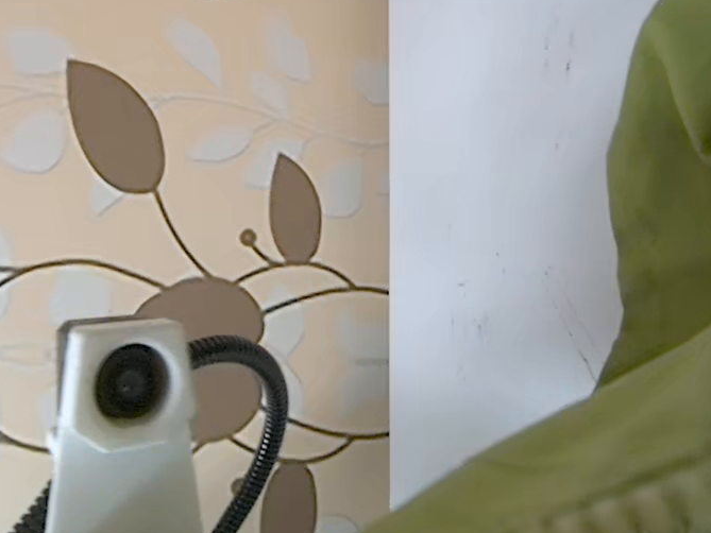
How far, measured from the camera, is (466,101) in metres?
0.540

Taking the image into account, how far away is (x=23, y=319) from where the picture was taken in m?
0.675

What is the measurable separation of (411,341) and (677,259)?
35.8 centimetres

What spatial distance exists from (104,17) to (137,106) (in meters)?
0.098

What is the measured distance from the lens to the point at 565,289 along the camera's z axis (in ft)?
1.368

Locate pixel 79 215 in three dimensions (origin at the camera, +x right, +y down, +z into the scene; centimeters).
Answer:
(-28.1, -5.0, 69.5)

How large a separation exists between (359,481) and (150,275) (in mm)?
292

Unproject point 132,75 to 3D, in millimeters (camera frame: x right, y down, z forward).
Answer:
(-237, -191, 717)

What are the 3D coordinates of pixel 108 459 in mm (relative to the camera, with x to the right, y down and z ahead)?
(-72, 51, 206)

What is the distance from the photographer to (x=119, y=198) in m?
0.708

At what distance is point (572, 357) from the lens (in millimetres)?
412

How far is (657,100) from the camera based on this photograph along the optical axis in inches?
12.06

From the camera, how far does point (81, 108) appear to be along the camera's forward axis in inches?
27.58

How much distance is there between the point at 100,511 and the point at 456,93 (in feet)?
1.414

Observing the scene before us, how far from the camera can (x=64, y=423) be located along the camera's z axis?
0.665 ft

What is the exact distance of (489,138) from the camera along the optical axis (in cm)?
50.7
